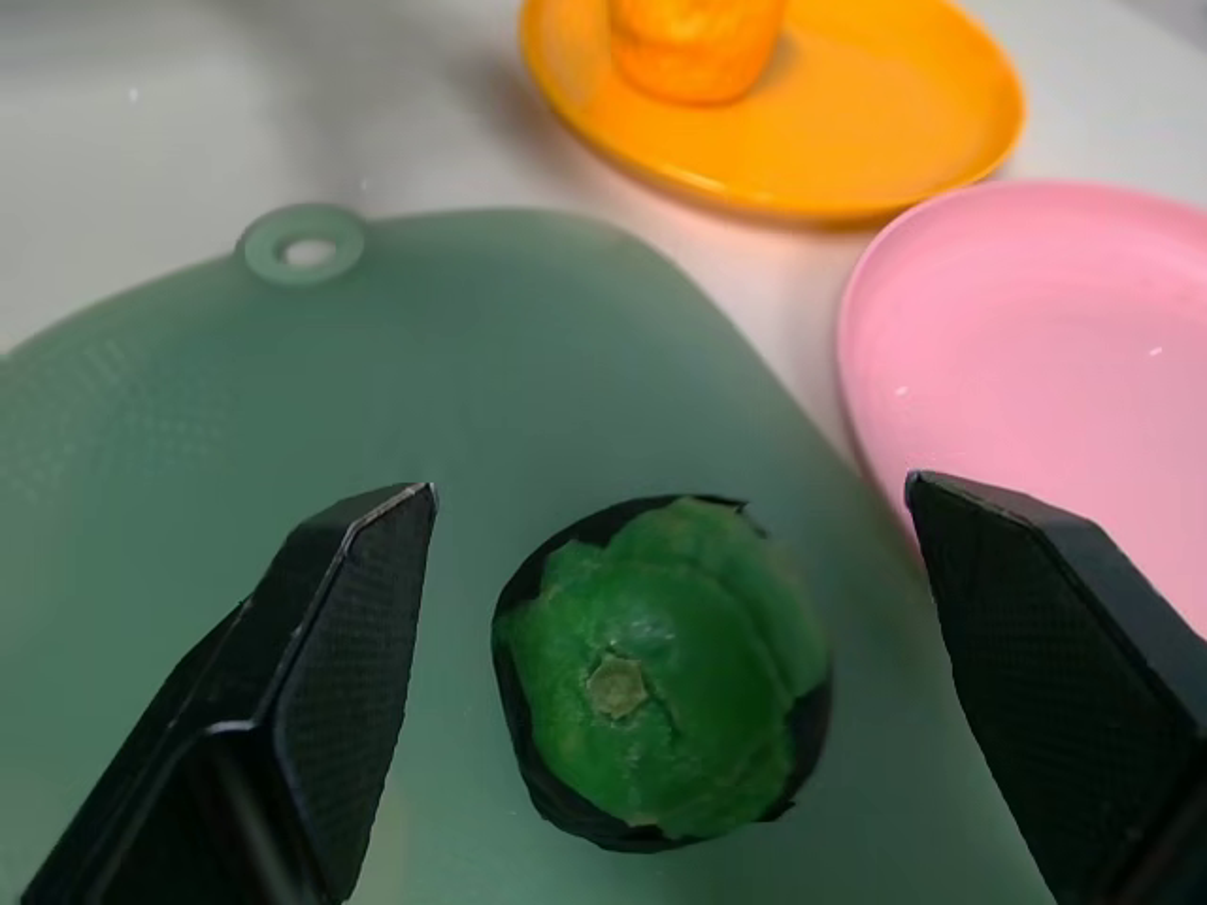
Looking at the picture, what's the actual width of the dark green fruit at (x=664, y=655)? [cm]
5.3
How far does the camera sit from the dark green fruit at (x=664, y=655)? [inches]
4.4
